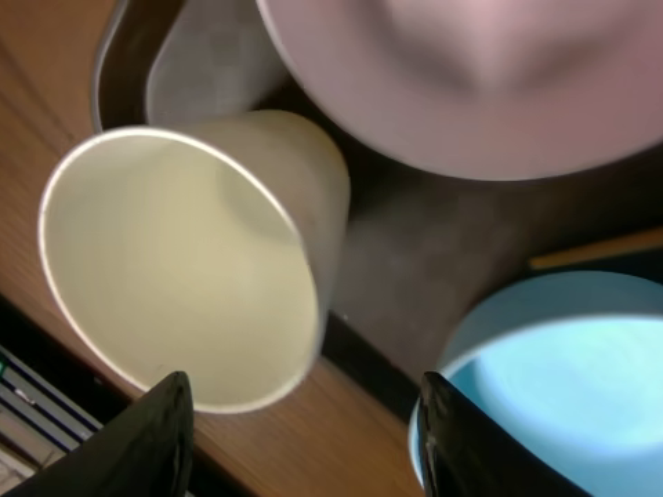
estimated 3D distance, the point at 645,240 to the point at 299,203: 12.8 cm
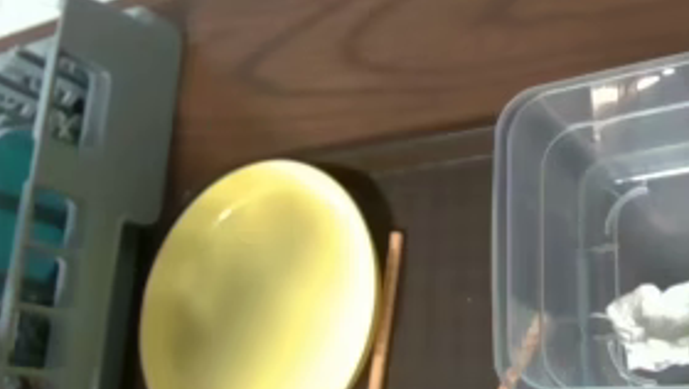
estimated 3D distance, the point at 146,358 to the point at 313,28: 24.9 cm
